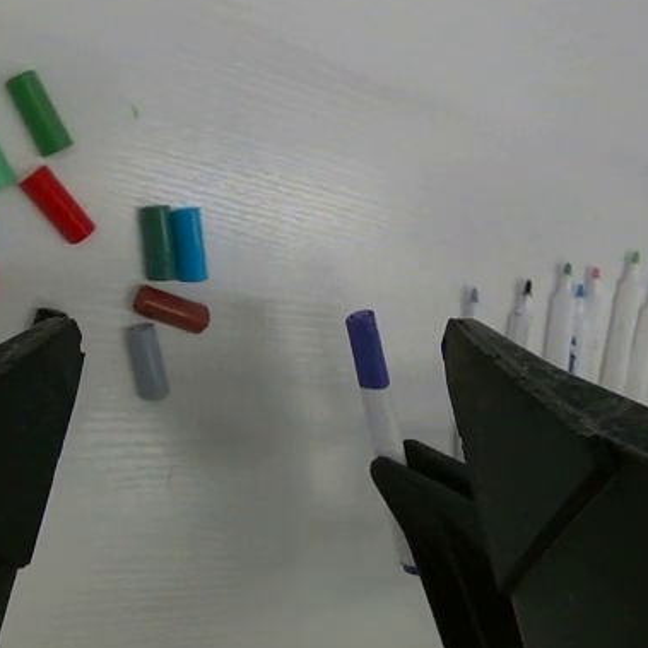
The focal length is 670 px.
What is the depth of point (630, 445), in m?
0.075
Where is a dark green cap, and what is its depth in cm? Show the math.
Location: (36, 110)
Opposite edges: (18, 76), (58, 151)
Apparent size = sqrt((58 - 18)**2 + (151 - 76)**2) = 85 px
Actual size ~ 2.9 cm
Distance = focal length * actual size / apparent size = 670 * 2.9 / 85 = 22.9 cm
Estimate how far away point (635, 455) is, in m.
0.071
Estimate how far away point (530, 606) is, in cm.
9.9
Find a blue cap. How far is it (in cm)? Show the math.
Location: (368, 351)
Opposite edges: (358, 311), (375, 388)
Apparent size = sqrt((375 - 358)**2 + (388 - 311)**2) = 79 px
Actual size ~ 3.2 cm
Distance = focal length * actual size / apparent size = 670 * 3.2 / 79 = 27.1 cm
